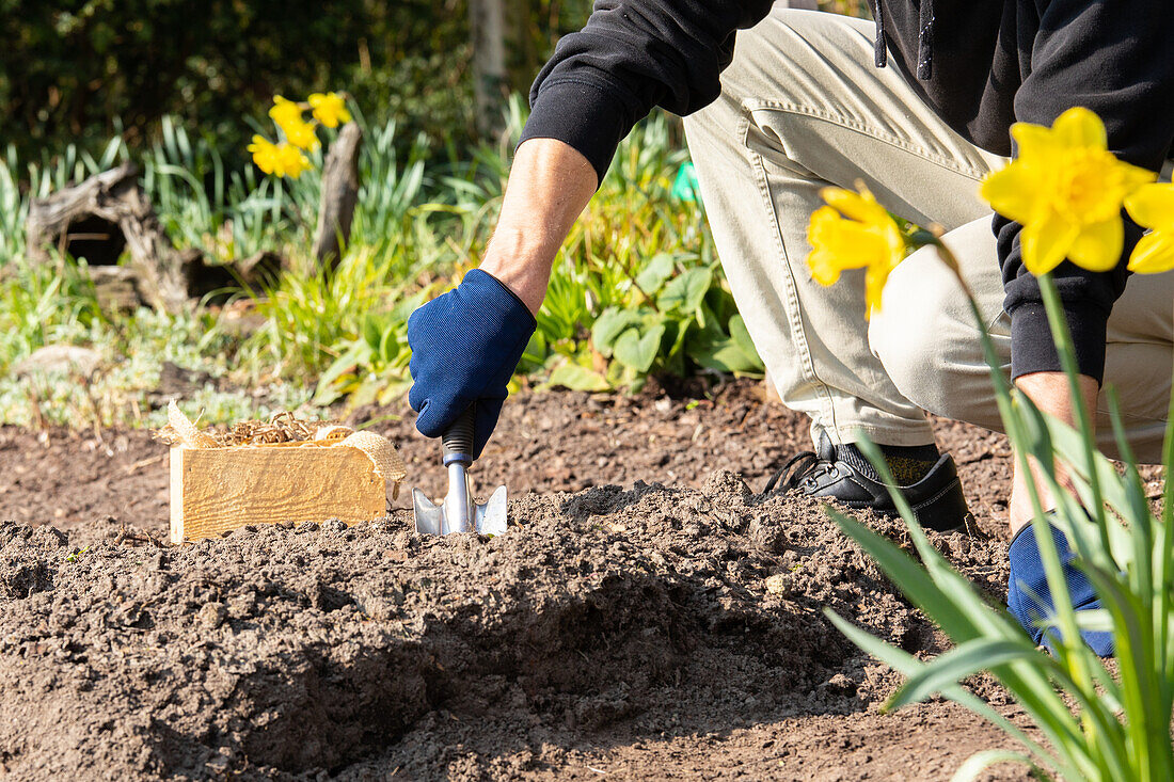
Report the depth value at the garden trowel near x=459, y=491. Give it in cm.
roughly 119.8 cm
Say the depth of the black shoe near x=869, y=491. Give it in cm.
roughly 134.0 cm
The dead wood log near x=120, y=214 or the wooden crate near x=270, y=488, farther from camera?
the dead wood log
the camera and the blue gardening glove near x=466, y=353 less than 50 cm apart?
no
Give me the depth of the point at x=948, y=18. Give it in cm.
roughly 119.3 cm
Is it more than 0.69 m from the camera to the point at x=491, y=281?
yes
